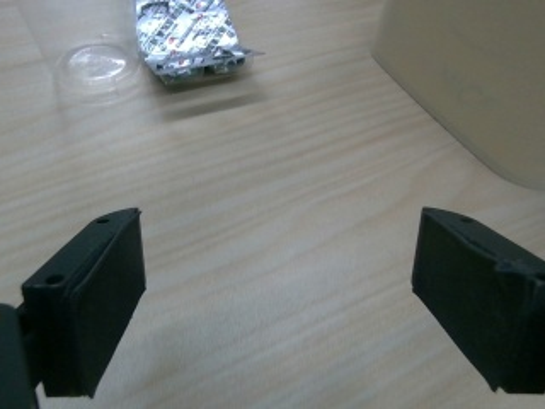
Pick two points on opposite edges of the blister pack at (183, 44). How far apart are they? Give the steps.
True span ≈ 5.7 cm
Endpoints: (138, 44), (240, 44)
Span in pixels = 240 − 138 = 102 px
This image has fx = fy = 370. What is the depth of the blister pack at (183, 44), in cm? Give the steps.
Distance from the camera = focal length × true span / span in pixels = 370 × 5.7 / 102 = 20.7 cm
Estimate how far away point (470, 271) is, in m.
0.075
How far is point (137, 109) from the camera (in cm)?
19.1
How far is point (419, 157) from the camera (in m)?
0.187
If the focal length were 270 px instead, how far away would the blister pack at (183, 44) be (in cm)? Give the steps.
Distance from the camera = focal length × true span / span in pixels = 270 × 5.7 / 102 = 15.1 cm
